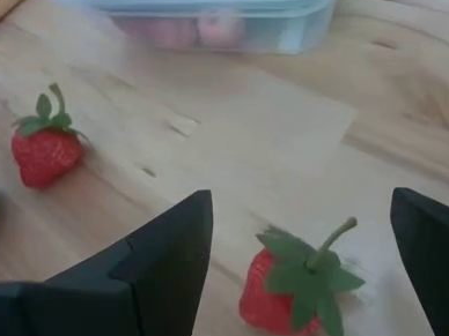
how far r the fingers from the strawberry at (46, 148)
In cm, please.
14.4
